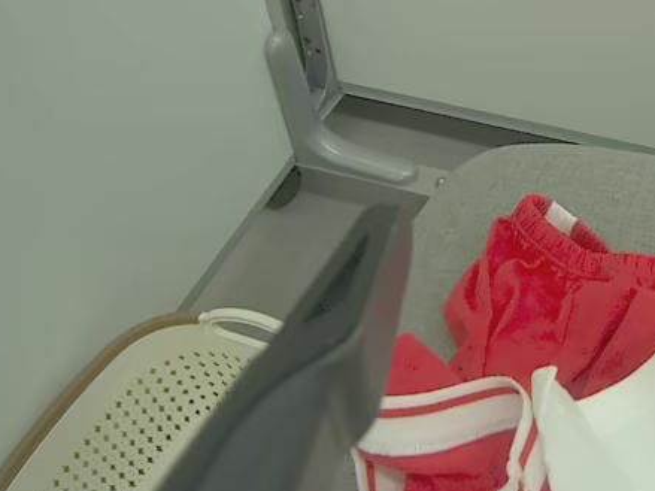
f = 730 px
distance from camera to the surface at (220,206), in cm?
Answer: Approx. 82.9 cm.
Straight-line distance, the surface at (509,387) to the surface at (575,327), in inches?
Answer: Approx. 4.2 in.
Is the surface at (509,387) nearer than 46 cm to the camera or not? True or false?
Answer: True.
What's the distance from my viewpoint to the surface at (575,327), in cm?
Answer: Approx. 36.2 cm.
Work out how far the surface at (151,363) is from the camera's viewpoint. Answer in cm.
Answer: Approx. 73.7 cm.
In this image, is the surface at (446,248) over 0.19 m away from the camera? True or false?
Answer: True.
